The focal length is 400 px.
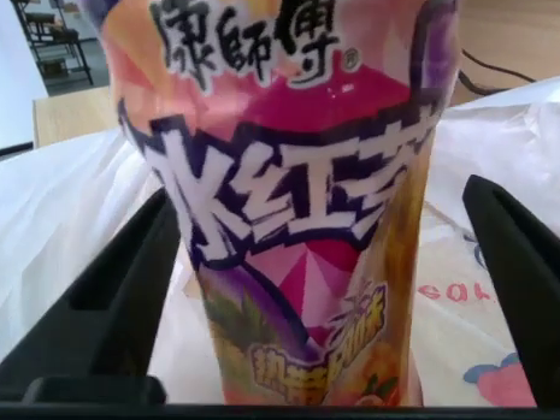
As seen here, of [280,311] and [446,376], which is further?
[446,376]

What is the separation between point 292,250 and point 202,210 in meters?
0.016

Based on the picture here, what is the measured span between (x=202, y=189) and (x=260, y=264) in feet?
0.054

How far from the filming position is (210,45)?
51 mm

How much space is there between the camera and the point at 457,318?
0.164 metres

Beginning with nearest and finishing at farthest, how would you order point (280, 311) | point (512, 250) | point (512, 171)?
point (280, 311) < point (512, 250) < point (512, 171)

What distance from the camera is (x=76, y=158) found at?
0.139 m

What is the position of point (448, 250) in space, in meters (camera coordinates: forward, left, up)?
(0.198, -0.087, -0.021)

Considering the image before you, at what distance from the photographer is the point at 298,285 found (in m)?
0.069

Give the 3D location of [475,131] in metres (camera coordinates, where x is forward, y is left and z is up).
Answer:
(0.222, -0.113, 0.046)

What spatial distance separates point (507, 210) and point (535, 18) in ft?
1.281

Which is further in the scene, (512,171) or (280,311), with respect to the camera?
(512,171)

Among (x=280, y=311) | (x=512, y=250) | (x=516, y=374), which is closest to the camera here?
(x=280, y=311)

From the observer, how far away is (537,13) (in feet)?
1.235

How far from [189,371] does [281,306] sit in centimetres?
10.4

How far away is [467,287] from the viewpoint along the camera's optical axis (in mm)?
177

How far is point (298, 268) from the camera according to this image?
6.7 cm

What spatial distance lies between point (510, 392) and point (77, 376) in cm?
13.9

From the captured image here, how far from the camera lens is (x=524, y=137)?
19.8 centimetres

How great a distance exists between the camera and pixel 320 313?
2.85 inches

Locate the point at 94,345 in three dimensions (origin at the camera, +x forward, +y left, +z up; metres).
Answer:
(0.071, 0.033, -0.024)

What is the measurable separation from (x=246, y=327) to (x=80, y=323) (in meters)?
0.031

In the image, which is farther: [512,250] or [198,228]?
[512,250]
